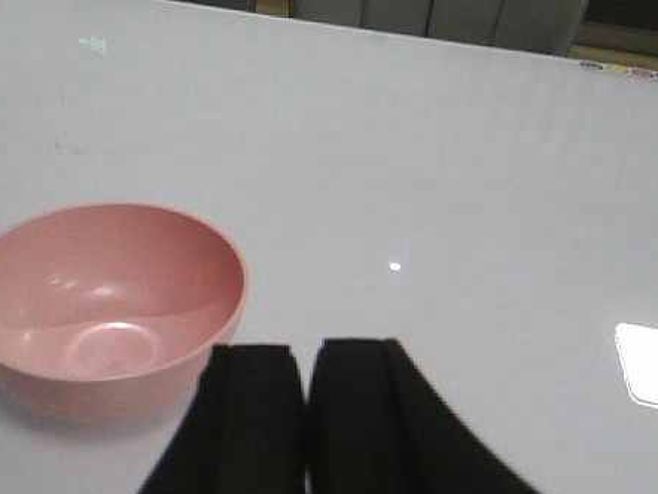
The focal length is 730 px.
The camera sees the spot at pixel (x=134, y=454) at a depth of 13.4 in.
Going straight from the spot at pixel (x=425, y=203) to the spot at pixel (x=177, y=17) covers 17.2 in.
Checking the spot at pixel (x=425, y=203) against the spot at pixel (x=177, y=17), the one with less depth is the spot at pixel (x=425, y=203).
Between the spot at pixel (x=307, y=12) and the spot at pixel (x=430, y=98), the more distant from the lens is the spot at pixel (x=307, y=12).
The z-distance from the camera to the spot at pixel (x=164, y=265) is 15.9 in.
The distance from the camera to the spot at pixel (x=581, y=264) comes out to 20.1 in.
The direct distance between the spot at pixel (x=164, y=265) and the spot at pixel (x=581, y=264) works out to 11.1 in.
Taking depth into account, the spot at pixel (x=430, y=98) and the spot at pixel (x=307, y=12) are 20.2 in apart.
